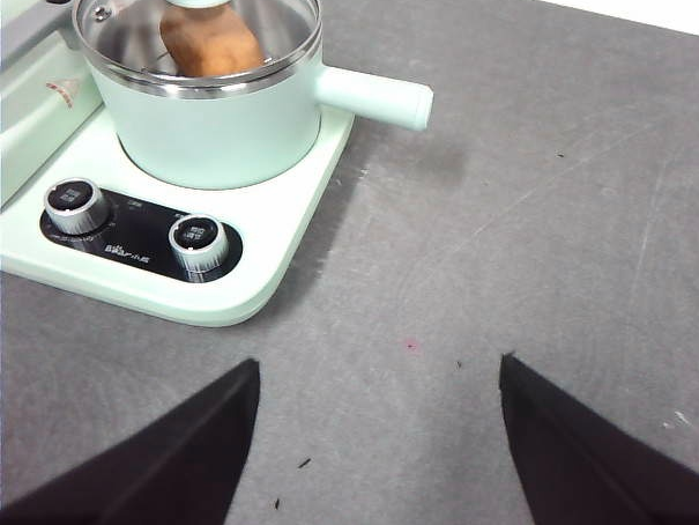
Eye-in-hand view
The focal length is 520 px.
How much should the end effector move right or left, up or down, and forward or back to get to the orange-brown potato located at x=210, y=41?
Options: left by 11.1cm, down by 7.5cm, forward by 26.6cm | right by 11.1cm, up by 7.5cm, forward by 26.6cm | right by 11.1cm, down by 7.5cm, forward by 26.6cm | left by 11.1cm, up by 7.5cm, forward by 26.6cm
left by 11.1cm, up by 7.5cm, forward by 26.6cm
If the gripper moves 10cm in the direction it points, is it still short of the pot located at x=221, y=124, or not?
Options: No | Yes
Yes
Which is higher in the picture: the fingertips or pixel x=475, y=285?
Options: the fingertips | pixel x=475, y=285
pixel x=475, y=285
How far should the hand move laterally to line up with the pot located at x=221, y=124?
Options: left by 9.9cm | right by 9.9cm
left by 9.9cm
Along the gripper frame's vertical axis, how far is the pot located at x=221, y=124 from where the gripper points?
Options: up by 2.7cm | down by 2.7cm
up by 2.7cm
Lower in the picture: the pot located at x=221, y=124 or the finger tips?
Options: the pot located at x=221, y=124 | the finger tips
the finger tips
